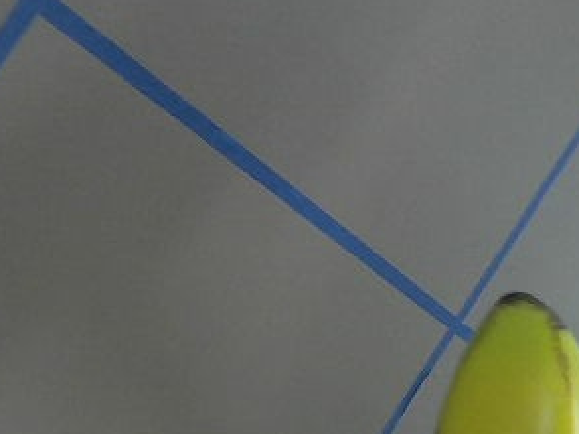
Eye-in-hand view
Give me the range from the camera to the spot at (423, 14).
The camera is 527 millimeters from the spot at (423, 14).

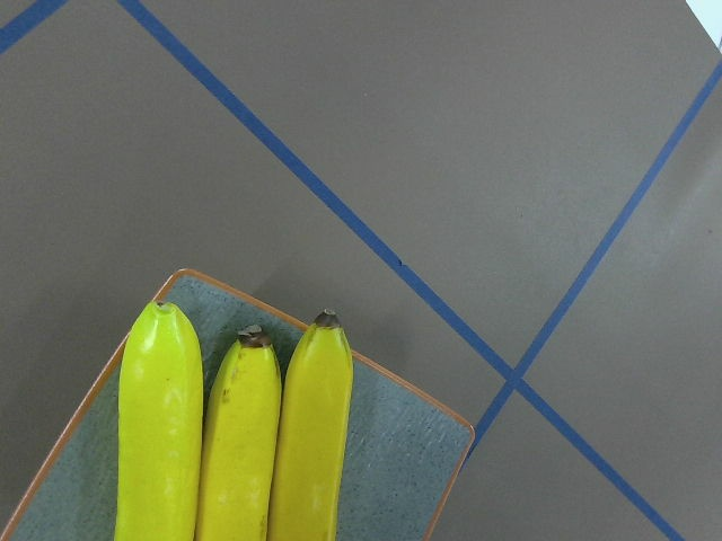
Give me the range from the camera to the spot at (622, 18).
The camera is 473 millimeters from the spot at (622, 18).

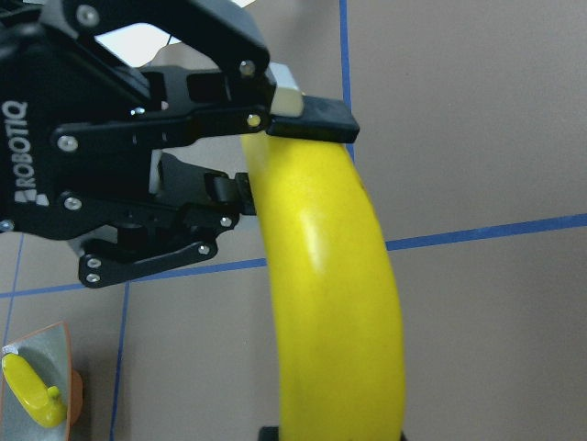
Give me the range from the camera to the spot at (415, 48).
The camera is 462 millimeters from the spot at (415, 48).

